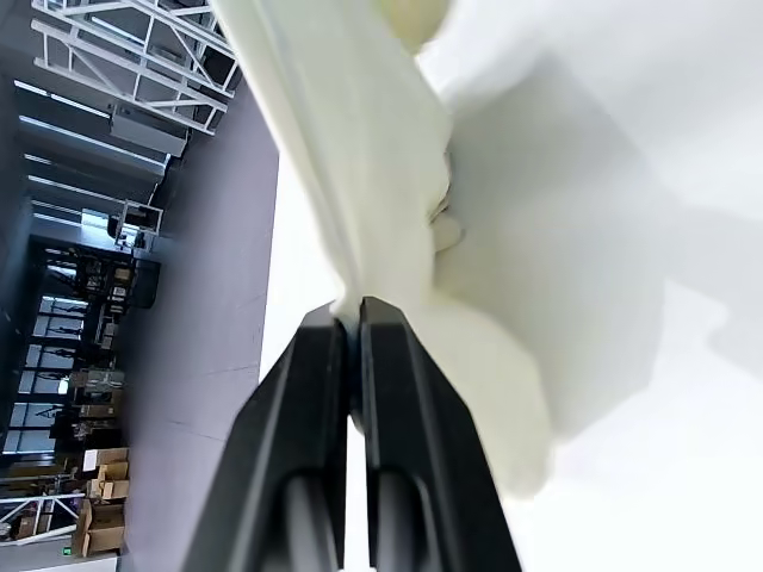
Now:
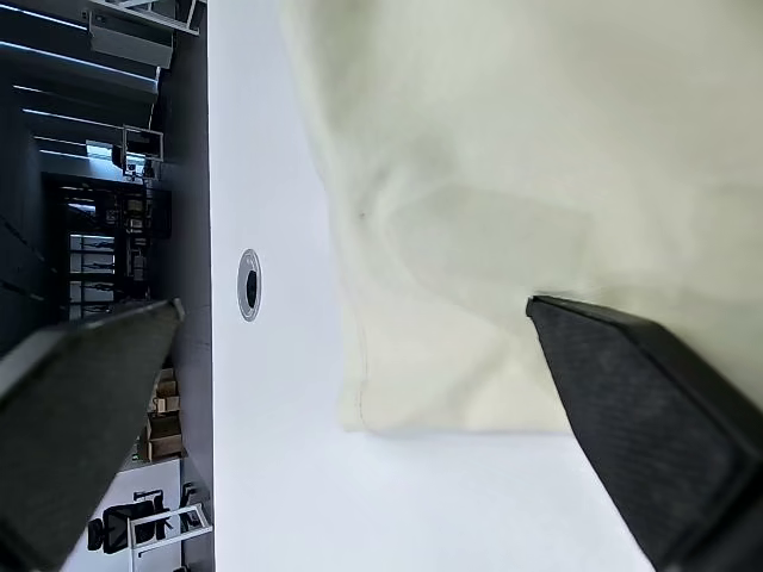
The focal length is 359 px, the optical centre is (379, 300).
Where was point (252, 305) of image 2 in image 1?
hidden
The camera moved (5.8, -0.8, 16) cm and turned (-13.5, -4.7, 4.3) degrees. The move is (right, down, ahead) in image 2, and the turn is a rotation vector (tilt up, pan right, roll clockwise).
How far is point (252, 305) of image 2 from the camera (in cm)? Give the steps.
Match in image 1: hidden, so can't triangulate
Estimated depth ≈ 34.5 cm
